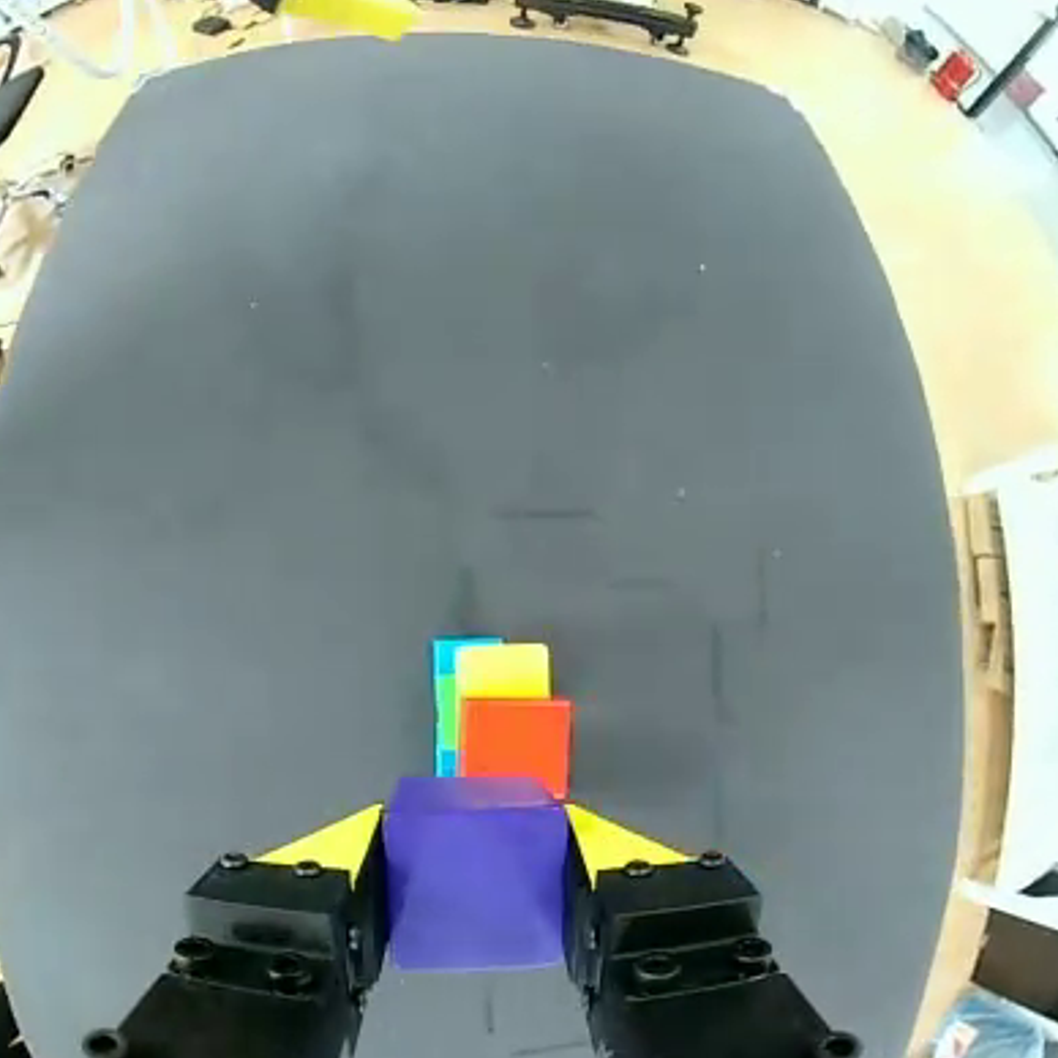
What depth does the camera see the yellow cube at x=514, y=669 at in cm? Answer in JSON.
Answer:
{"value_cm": 19.3}
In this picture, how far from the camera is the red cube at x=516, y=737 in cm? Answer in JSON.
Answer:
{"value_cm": 18.7}
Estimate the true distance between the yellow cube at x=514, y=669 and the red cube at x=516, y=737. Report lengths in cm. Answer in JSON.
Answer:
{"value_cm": 2.3}
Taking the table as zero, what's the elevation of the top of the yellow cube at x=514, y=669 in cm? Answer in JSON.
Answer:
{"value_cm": 8.7}
